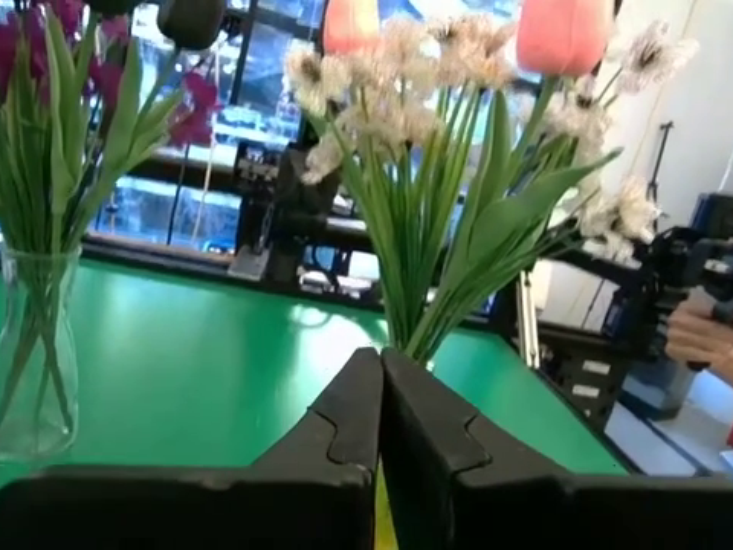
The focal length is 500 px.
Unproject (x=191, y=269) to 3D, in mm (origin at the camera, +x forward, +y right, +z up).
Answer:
(739, -269, 8)

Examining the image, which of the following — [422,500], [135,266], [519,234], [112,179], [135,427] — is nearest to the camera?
[422,500]

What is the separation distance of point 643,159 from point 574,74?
3.22 m

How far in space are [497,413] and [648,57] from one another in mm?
399

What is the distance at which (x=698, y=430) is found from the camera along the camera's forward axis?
2953 millimetres

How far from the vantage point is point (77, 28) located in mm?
260

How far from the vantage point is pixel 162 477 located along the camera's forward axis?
34 millimetres

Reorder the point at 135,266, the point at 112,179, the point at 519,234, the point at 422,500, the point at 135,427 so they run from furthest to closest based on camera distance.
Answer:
the point at 135,266 → the point at 135,427 → the point at 112,179 → the point at 519,234 → the point at 422,500

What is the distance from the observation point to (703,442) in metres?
2.81

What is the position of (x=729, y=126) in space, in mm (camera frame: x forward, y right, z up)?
(2967, 2051, 845)

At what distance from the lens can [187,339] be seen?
0.54 metres

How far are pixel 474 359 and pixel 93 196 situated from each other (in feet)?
1.77

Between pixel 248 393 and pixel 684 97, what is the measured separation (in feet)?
10.90

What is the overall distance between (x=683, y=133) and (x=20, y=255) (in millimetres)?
3477

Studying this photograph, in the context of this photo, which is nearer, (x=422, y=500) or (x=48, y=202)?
(x=422, y=500)

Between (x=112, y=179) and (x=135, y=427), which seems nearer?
(x=112, y=179)

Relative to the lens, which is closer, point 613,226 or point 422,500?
point 422,500

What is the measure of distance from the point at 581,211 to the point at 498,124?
2.49 inches

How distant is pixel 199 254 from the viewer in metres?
0.81

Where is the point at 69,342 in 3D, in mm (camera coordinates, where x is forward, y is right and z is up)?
(320, -203, -46)

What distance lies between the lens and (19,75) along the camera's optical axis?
248 mm

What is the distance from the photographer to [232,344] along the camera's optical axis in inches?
21.75

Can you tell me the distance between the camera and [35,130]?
0.840ft
